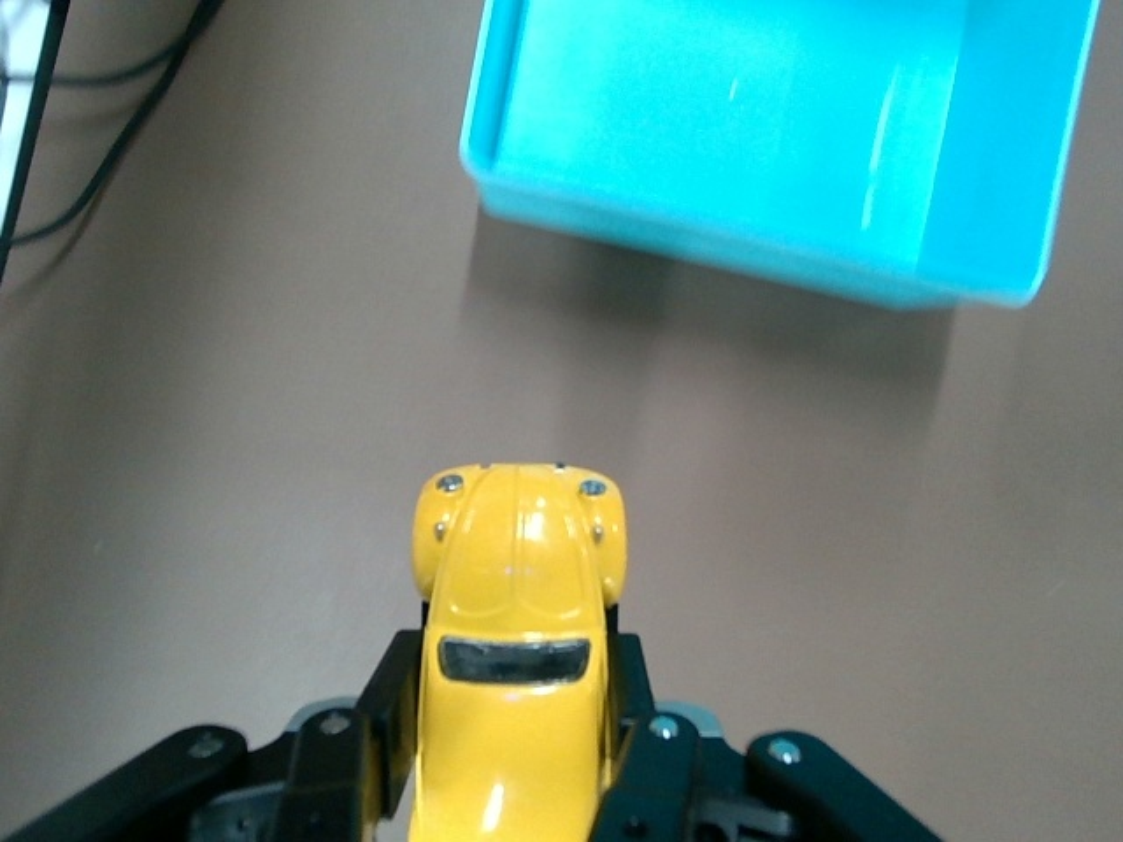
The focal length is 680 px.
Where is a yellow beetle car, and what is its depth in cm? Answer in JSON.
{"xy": [520, 544], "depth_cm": 13.8}
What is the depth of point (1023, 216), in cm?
39.0
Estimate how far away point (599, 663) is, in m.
0.133
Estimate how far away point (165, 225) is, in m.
0.408
